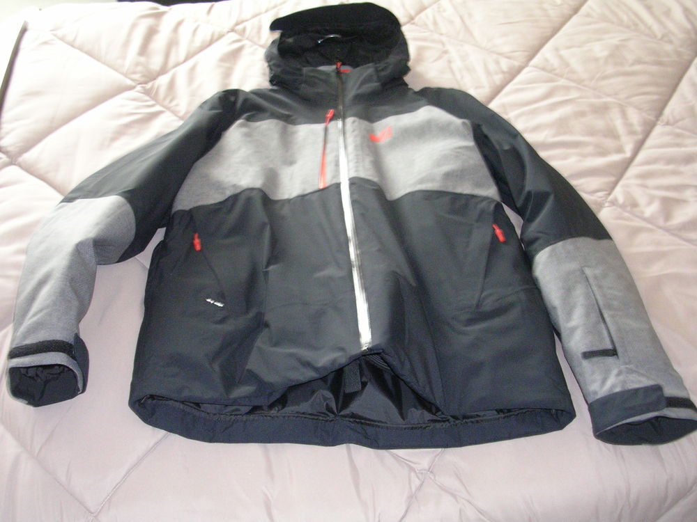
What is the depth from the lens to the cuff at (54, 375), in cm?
107.5
